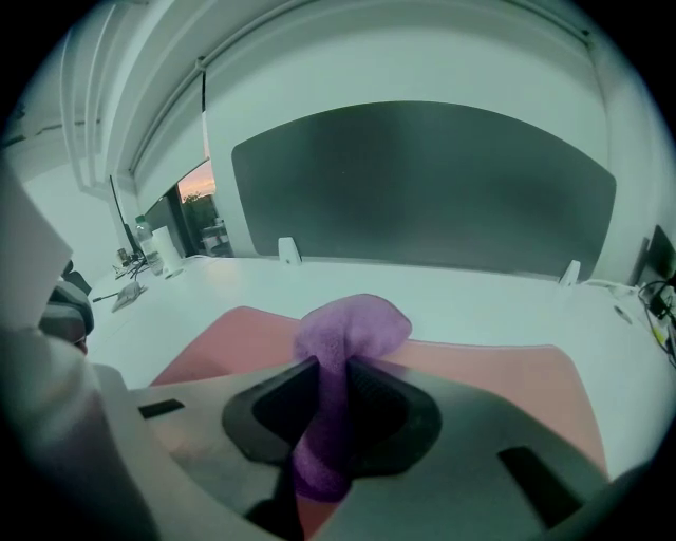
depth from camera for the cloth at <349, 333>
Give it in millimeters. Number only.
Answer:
110
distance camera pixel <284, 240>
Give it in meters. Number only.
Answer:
0.294
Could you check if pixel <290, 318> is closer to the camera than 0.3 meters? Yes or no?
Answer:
yes
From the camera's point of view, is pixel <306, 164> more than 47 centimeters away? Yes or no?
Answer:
no
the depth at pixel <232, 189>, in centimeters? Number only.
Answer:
58.0
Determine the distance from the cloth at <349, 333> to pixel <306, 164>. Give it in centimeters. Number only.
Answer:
24.2
